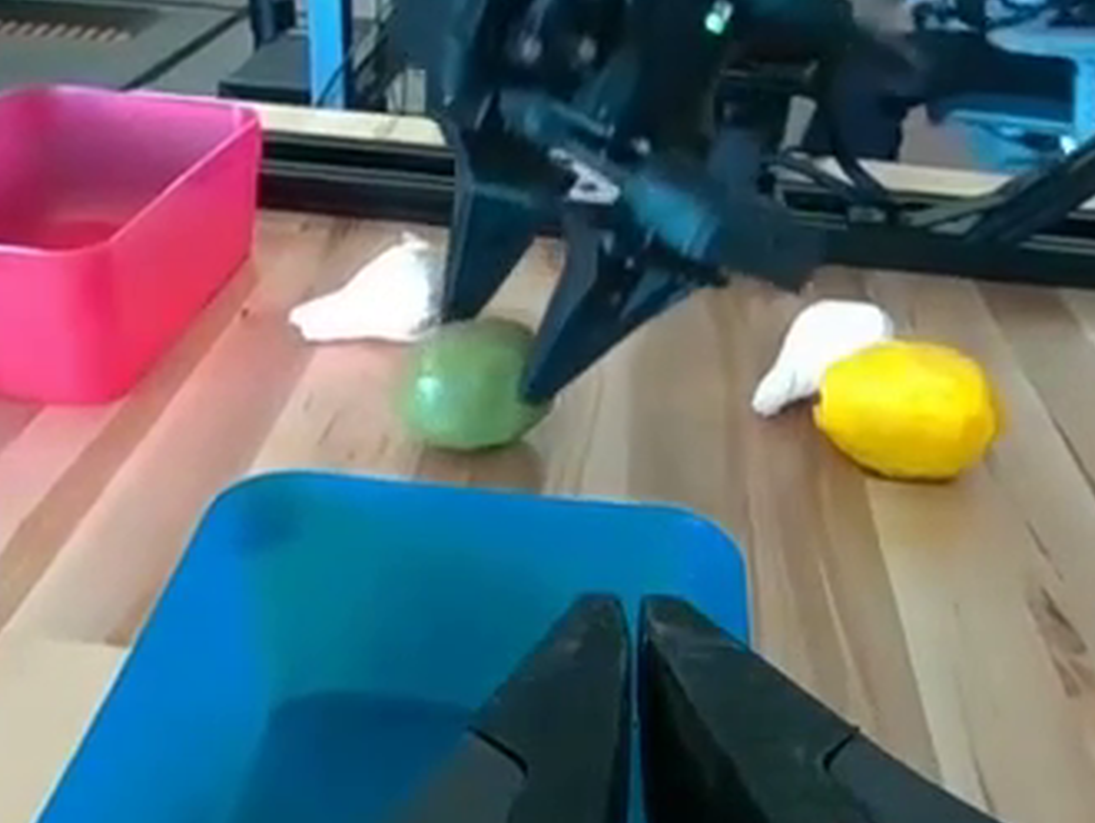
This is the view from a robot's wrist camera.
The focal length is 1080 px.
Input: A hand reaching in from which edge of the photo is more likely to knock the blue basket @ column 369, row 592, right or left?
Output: left
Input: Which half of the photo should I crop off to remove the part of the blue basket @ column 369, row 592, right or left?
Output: left
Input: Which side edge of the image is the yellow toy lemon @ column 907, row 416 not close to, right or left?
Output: left
